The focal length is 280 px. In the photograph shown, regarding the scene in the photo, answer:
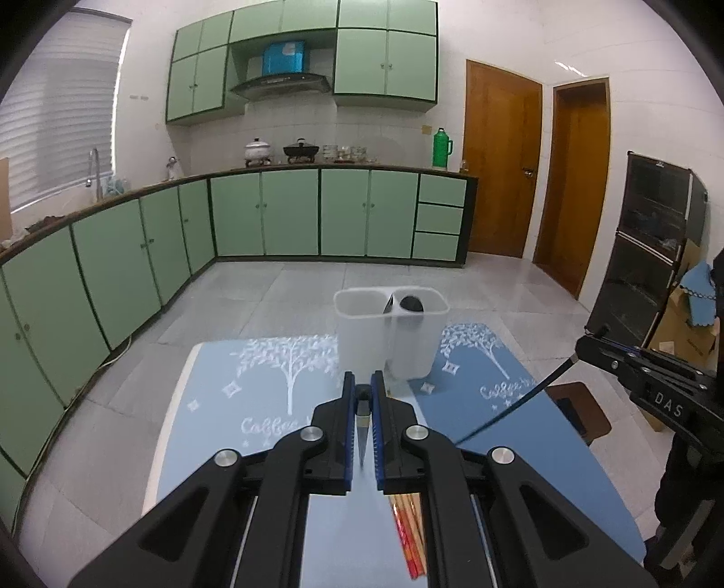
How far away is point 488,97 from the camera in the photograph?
6.201 ft

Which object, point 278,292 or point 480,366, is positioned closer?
point 480,366

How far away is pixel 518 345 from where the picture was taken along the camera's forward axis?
52.56 inches

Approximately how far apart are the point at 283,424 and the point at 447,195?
203.7 cm

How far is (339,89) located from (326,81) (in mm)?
203

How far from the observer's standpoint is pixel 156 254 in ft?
4.356

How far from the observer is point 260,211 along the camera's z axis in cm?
200.6

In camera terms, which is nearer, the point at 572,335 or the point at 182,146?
the point at 572,335

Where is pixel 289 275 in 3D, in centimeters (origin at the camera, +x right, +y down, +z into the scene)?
(-52.8, -23.0, 196.6)

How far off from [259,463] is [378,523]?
0.782 ft

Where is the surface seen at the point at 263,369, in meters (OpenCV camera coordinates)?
(-0.155, 0.098, 0.410)

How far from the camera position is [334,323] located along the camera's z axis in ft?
4.814

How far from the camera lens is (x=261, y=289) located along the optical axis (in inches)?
69.35

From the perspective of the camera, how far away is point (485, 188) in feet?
7.811

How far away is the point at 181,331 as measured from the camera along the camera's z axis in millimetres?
1301

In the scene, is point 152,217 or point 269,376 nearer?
point 269,376

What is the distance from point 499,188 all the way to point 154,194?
292.1 cm

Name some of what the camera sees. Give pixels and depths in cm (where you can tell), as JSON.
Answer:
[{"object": "light blue mat", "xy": [217, 407], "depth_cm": 33.3}, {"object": "white two-compartment holder", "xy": [362, 335], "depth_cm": 34.6}, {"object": "knife", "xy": [362, 430]}]
